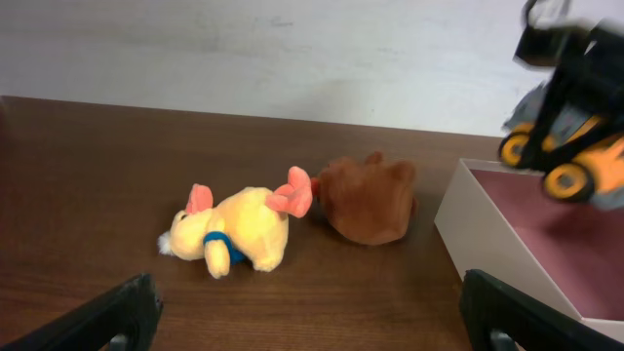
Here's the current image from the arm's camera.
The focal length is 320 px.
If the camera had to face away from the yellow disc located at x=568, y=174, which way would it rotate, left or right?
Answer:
Left.
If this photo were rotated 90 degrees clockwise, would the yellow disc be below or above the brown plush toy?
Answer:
Below.
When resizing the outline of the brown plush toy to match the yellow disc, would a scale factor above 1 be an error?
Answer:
Yes.
